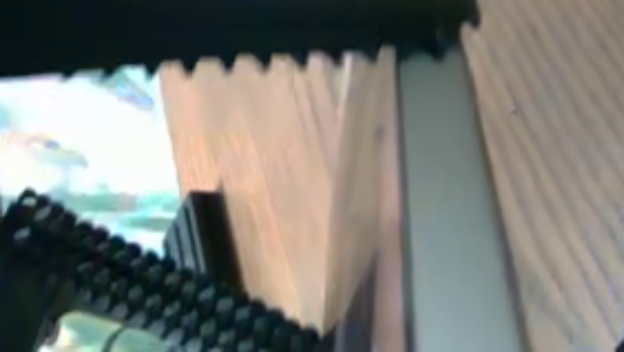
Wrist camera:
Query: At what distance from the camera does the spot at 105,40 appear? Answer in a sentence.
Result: The range from the camera to the spot at 105,40 is 5.9 cm.
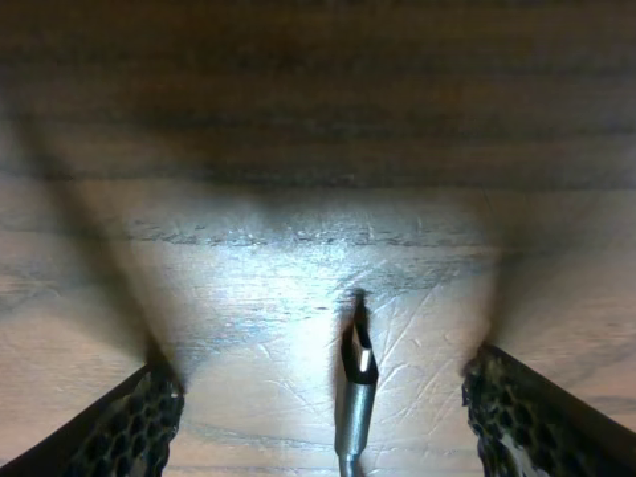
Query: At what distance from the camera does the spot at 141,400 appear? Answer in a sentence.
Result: The range from the camera to the spot at 141,400 is 7.9 cm.
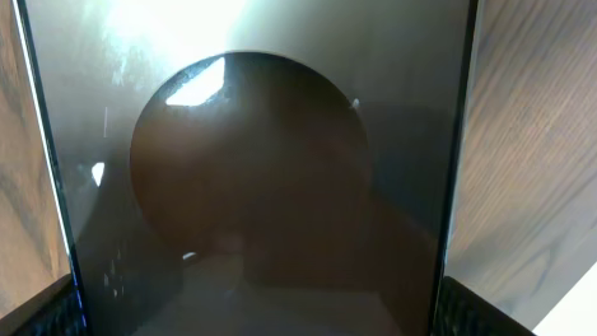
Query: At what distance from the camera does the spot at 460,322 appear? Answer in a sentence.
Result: The range from the camera to the spot at 460,322 is 8.1 cm.
